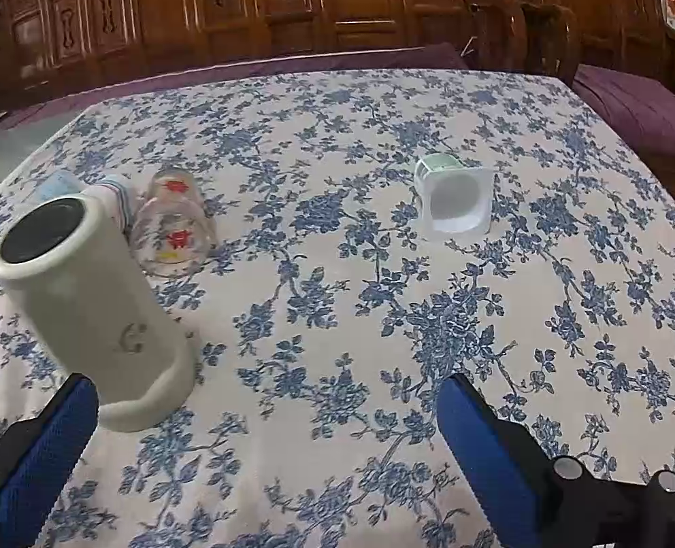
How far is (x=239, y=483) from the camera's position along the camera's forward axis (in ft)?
0.690

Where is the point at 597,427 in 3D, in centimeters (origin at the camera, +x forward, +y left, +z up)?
(21.5, -16.9, -9.6)

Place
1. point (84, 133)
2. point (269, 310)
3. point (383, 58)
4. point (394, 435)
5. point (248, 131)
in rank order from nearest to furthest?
point (394, 435) < point (269, 310) < point (248, 131) < point (84, 133) < point (383, 58)

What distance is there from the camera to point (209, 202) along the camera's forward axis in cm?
41.8

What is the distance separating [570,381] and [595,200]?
0.236 metres

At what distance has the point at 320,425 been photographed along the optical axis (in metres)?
0.237

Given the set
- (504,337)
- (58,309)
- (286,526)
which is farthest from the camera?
(504,337)

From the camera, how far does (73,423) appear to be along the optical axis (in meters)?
0.085

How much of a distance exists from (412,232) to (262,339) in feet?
0.531

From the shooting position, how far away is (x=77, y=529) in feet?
0.586

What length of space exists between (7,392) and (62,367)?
128mm

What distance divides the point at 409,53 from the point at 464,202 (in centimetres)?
102.7

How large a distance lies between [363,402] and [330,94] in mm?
520

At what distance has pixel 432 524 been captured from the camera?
0.189m

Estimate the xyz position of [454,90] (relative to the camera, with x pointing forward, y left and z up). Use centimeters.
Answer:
(61.6, -19.9, 29.2)

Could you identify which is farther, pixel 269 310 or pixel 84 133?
pixel 84 133

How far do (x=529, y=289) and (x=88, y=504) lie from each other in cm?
34.1

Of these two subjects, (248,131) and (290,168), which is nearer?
(290,168)

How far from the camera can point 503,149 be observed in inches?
18.34

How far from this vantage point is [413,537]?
0.606ft

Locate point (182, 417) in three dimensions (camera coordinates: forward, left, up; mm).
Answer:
(241, 95, -92)

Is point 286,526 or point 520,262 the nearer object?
point 286,526

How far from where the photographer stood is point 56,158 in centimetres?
56.6
